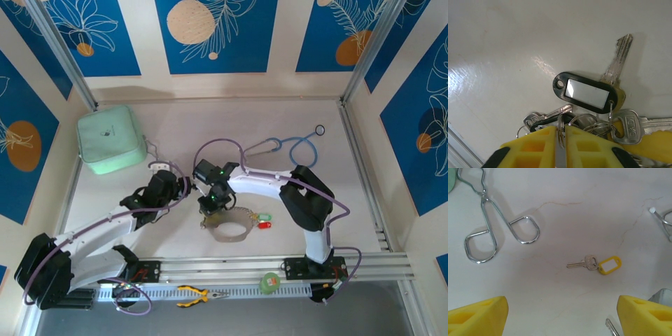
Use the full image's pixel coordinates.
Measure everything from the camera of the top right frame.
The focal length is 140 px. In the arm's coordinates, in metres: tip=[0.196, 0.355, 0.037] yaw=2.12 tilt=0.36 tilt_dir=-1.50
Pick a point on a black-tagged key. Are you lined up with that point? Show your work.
Black-tagged key: at (586, 92)
Spot straight below the gripper: (569, 118)
Error right in the image ≈ 0.012 m
Error up in the image ≈ 0.024 m
Image right, in the arm's axes = (cos(yaw), sin(yaw)) = (cos(2.12), sin(2.12)) = (-0.522, 0.853)
Image up, in the arm's axes = (-sin(yaw), cos(yaw)) = (-0.853, -0.522)
Move = error right · image right + error up · image up = 0.012 · (-0.522, 0.853) + 0.024 · (-0.853, -0.522) = (-0.027, -0.002) m
Target = tip + move = (0.196, 0.355) + (-0.027, -0.002) = (0.169, 0.353) m
Distance to move = √((-0.027)² + (-0.002)²) = 0.027 m
Lined up (within 0.02 m)? 0.027 ≥ 0.02, so no
